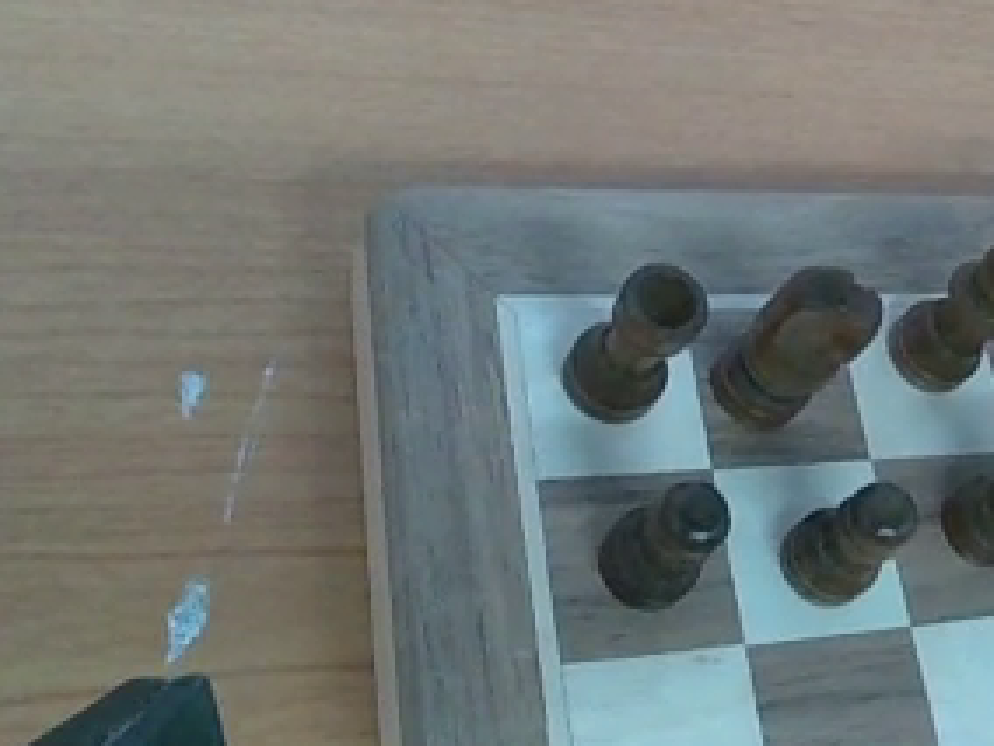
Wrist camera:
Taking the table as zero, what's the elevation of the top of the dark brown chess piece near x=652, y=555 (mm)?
about 52 millimetres
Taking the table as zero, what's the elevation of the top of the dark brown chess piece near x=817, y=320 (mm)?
about 62 millimetres
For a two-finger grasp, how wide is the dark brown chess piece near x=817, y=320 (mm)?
about 16 millimetres
